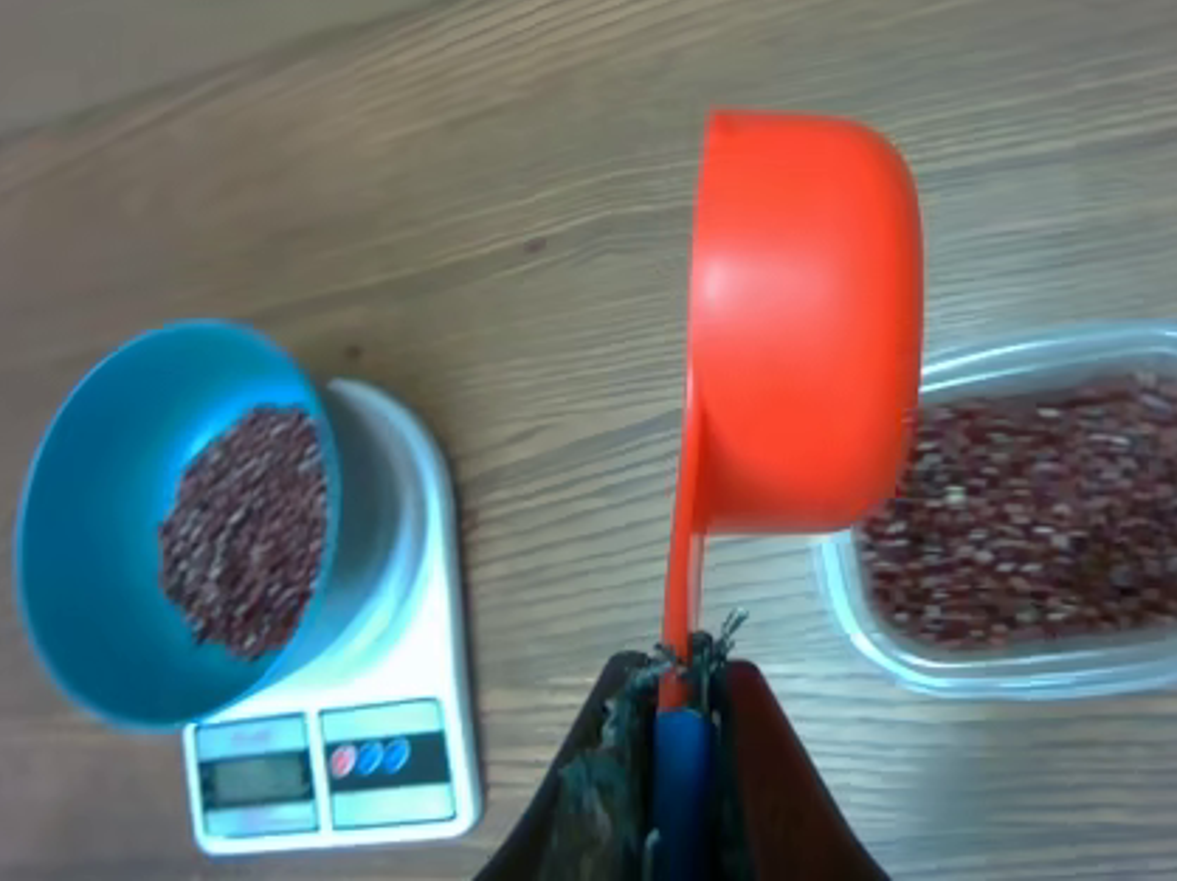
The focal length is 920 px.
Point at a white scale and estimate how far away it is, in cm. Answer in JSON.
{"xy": [330, 767], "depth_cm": 42.5}
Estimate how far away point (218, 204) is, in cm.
53.8
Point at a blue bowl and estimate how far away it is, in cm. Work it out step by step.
Pixel: (173, 387)
Edge pixels: (161, 330), (194, 719)
Size in pixels = √((194 - 161)² + (719 - 330)²) = 390 px
True size ≈ 16.6 cm
Depth = focal length × true size / size in pixels = 920 × 16.6 / 390 = 39.2 cm
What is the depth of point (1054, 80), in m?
0.410
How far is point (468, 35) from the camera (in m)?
0.509
